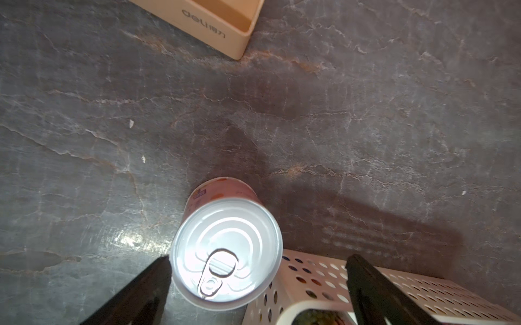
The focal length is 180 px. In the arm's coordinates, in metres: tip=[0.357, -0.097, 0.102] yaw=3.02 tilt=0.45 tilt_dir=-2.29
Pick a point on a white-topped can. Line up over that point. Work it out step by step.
White-topped can: at (226, 245)
Where the gripper would land: (246, 234)
Error right in the image ≈ -0.013 m
Error up in the image ≈ -0.006 m
Image right, in the arm's axes = (cos(yaw), sin(yaw)) = (cos(3.02), sin(3.02)) = (-0.993, 0.121)
Image up, in the arm's axes = (-sin(yaw), cos(yaw)) = (-0.121, -0.993)
Move = error right · image right + error up · image up = -0.013 · (-0.993, 0.121) + (-0.006) · (-0.121, -0.993) = (0.014, 0.004) m
New position = tip + move = (0.357, -0.097) + (0.014, 0.004) = (0.371, -0.093) m
Length of the move = √(0.014² + 0.004²) = 0.015 m
Lined up before moving (within 0.02 m)? 0.015 < 0.02, so yes
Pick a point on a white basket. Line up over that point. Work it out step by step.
White basket: at (451, 304)
Where the gripper would land: (246, 234)
Error right in the image ≈ 0.217 m
Error up in the image ≈ -0.098 m
Image right, in the arm's axes = (cos(yaw), sin(yaw)) = (cos(3.02), sin(3.02)) = (-0.993, 0.121)
Image up, in the arm's axes = (-sin(yaw), cos(yaw)) = (-0.121, -0.993)
Move = error right · image right + error up · image up = 0.217 · (-0.993, 0.121) + (-0.098) · (-0.121, -0.993) = (-0.204, 0.124) m
New position = tip + move = (0.357, -0.097) + (-0.204, 0.124) = (0.153, 0.027) m
Length of the move = √((-0.204)² + 0.124²) = 0.239 m
Lined up before moving (within 0.02 m)? 0.239 ≥ 0.02, so no
